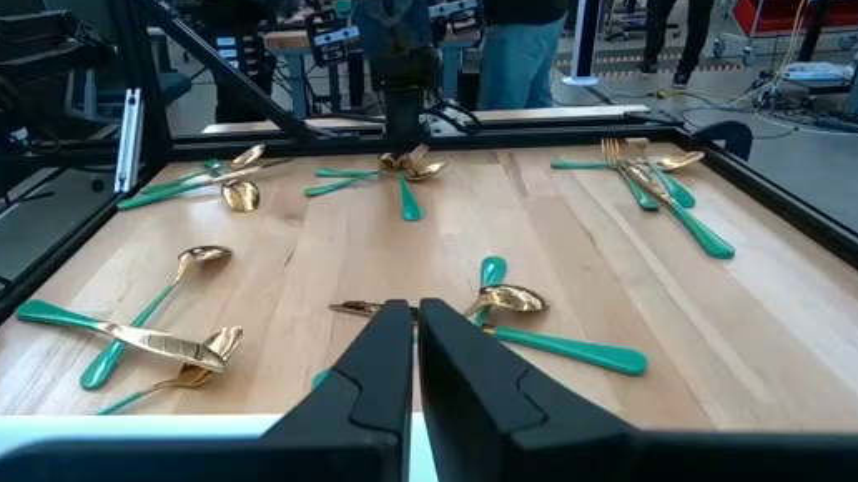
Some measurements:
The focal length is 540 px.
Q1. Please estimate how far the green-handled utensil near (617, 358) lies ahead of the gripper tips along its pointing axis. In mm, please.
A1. 222 millimeters

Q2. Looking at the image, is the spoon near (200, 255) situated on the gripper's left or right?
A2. left

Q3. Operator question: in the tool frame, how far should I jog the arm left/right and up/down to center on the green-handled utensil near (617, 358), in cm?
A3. right 16.4 centimeters, down 15.0 centimeters

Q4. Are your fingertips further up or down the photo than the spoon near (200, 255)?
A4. down

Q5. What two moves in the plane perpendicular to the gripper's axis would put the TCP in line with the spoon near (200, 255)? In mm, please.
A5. left 168 millimeters, down 142 millimeters

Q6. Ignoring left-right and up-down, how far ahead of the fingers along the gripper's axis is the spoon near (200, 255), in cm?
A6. 38.9 centimeters

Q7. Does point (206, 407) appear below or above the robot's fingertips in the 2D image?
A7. below

